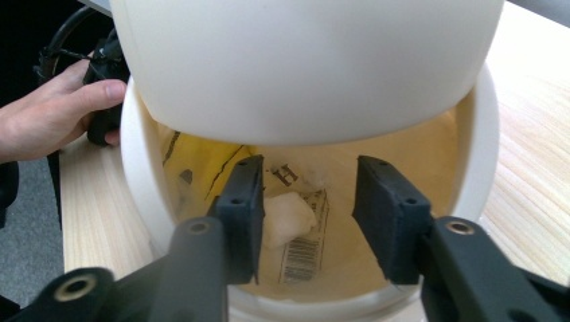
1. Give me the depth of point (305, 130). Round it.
4 inches
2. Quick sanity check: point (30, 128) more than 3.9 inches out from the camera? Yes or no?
Yes
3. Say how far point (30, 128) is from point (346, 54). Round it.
10 inches
